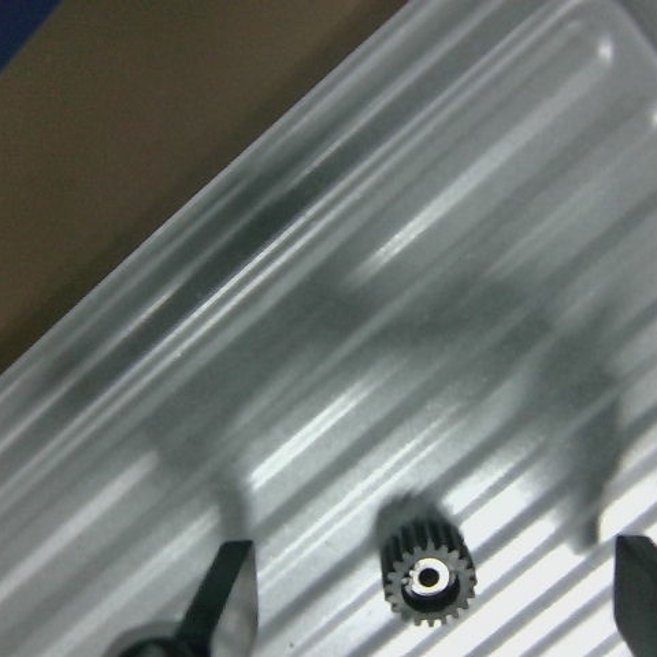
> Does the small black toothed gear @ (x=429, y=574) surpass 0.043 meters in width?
no
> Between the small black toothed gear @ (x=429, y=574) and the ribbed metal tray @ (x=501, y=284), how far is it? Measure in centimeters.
6.8 centimeters
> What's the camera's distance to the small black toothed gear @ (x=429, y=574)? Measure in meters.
0.145 meters
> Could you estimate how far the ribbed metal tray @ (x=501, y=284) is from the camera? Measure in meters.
0.143 meters
